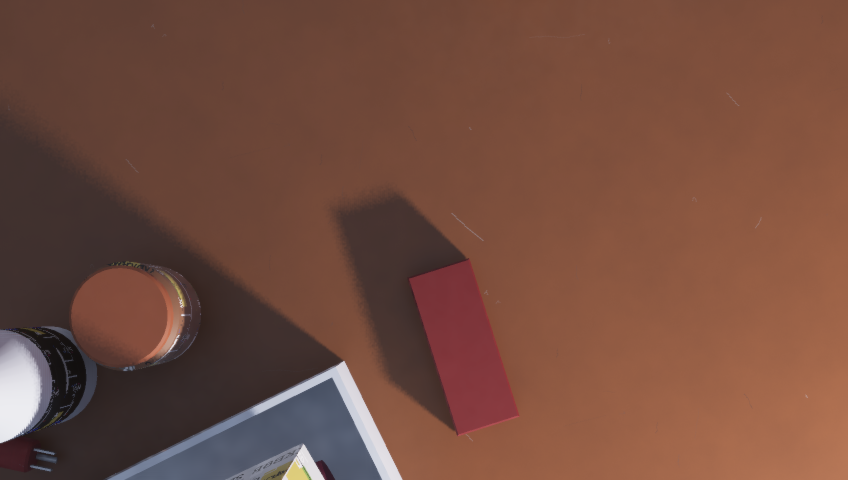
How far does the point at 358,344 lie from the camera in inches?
48.50

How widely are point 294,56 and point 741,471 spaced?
0.473 metres

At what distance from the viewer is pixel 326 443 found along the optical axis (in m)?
1.226

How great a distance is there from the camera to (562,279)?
1.234m

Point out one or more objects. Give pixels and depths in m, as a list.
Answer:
- block [463,347]: 1.201 m

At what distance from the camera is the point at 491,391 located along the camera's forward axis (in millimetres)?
1199

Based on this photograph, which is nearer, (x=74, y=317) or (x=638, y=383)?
(x=74, y=317)

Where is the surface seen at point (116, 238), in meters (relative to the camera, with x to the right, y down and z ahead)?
(-0.239, -0.001, 1.235)

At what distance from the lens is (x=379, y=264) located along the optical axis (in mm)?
1234

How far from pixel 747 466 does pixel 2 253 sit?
0.600m

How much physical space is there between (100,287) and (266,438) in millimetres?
204

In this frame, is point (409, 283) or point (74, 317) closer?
point (74, 317)

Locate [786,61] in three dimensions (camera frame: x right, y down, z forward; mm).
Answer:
(283, -139, 1241)

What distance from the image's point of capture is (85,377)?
1187mm

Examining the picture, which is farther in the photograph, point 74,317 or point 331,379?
point 331,379

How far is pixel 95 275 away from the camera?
1.097 meters

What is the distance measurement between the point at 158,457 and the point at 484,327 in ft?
0.863

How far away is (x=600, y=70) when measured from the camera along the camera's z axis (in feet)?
4.071
